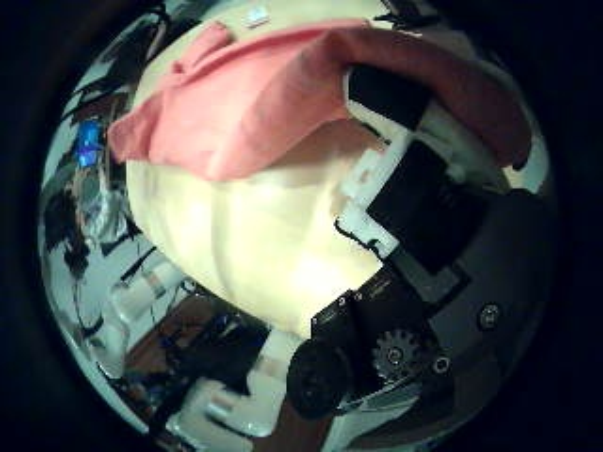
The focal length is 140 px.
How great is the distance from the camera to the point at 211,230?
0.250 meters

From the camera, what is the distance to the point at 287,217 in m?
0.192

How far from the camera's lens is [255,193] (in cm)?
19.3

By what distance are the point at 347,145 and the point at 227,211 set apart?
201 mm

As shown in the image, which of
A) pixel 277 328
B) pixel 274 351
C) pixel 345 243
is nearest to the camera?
pixel 345 243

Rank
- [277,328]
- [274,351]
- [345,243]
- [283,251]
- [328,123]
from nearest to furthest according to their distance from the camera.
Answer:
[328,123]
[345,243]
[283,251]
[274,351]
[277,328]

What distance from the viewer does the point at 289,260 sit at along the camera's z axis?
0.216m

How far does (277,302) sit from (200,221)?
8.90 inches

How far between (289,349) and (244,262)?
24.3cm

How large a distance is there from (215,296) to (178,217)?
0.332 m

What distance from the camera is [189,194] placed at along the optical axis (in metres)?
0.239

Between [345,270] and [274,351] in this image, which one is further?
[274,351]

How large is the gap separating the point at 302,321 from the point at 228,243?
8.67 inches

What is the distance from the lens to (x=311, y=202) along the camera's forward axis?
0.571 feet

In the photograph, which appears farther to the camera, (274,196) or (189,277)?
(189,277)

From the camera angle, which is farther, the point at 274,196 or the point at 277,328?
the point at 277,328

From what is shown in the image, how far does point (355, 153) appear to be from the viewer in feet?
0.459

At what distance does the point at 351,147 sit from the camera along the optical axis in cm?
13.9

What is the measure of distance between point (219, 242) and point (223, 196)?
0.094 metres

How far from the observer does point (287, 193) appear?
179 mm

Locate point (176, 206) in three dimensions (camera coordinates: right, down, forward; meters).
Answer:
(-0.280, -0.037, 0.267)

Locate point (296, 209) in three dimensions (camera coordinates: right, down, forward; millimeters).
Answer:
(0, -16, 184)

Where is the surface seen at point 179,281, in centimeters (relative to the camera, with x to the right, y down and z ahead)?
(-42.8, 21.7, 40.2)
